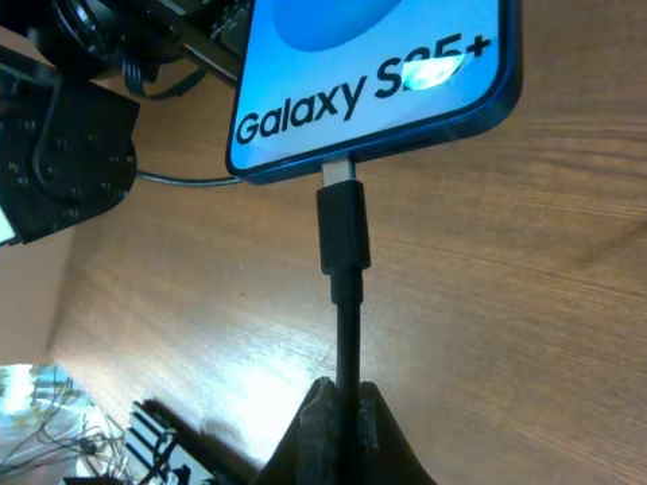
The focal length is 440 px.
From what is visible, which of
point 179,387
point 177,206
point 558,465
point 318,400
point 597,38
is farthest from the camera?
point 177,206

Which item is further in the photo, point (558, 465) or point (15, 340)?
point (15, 340)

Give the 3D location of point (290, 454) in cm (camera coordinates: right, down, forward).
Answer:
(-0.5, 3.0, 6.2)

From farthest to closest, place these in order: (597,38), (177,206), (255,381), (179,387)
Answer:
(177,206), (179,387), (255,381), (597,38)

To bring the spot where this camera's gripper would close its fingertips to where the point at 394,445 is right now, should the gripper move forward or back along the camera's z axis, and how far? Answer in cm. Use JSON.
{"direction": "back", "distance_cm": 3.1}

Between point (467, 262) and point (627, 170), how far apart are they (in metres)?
0.12

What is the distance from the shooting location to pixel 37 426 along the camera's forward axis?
2.24 m

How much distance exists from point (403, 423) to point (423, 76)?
0.992ft

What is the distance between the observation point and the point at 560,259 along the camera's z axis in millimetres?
275

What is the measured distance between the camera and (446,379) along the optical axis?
0.31 metres

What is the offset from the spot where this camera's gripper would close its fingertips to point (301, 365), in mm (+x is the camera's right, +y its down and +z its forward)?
(-26, 79, 311)

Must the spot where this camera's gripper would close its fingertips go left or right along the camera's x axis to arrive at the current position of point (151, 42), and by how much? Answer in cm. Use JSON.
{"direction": "left", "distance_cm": 8.0}

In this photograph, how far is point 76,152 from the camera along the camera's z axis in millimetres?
215

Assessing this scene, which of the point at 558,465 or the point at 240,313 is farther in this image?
the point at 240,313

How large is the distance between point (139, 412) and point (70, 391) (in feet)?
7.07

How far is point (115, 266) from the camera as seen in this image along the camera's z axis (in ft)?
2.23

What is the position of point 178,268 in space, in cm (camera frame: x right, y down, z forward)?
(-18.1, 3.3, 56.3)

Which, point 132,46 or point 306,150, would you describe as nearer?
point 306,150

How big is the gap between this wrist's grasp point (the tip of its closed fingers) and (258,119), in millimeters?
73

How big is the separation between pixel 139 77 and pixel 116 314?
0.52 metres

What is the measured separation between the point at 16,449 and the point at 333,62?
108.56 inches

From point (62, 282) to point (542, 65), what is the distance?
821 millimetres

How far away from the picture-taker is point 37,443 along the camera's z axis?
7.370 ft

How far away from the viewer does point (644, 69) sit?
259 mm

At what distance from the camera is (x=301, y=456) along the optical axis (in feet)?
0.20

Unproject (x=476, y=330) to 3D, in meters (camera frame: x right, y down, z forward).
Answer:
(0.109, 0.063, 0.304)

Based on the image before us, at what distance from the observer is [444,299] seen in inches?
12.75
